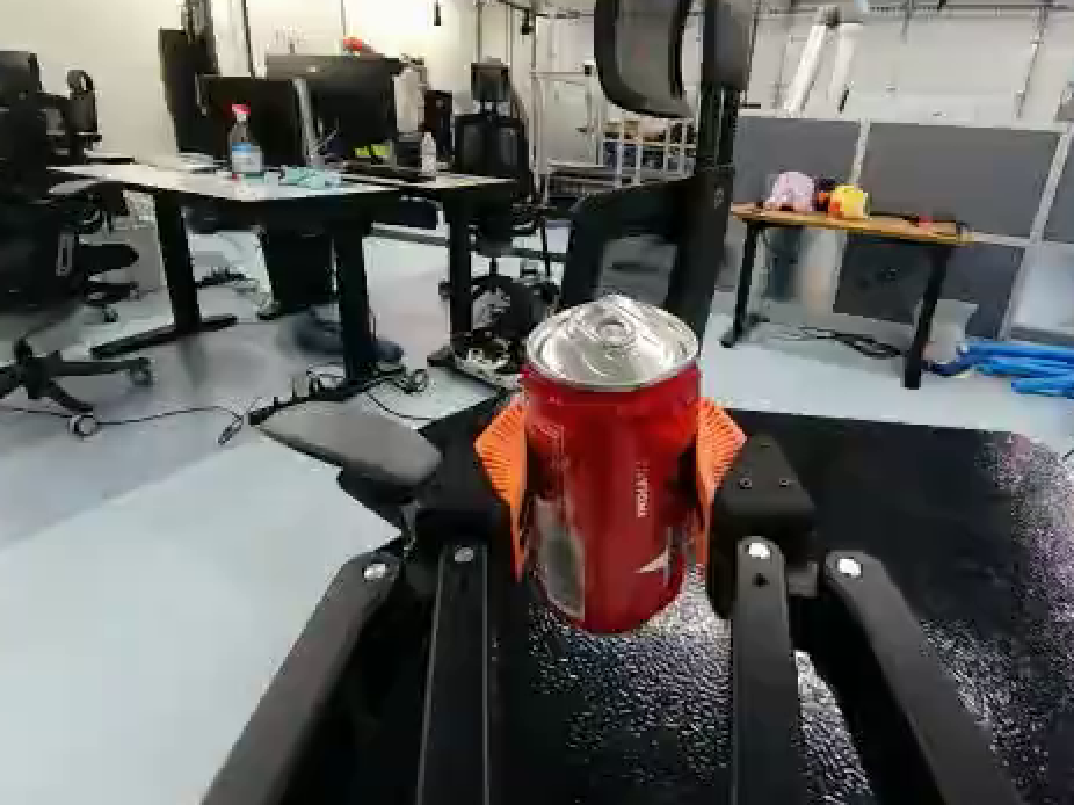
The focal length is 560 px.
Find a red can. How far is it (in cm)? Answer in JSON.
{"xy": [613, 499], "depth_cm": 16.4}
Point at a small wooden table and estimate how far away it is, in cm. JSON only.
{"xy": [838, 226], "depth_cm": 246.5}
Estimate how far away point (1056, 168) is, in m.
2.48
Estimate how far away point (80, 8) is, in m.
4.73
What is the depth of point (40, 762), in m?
0.87
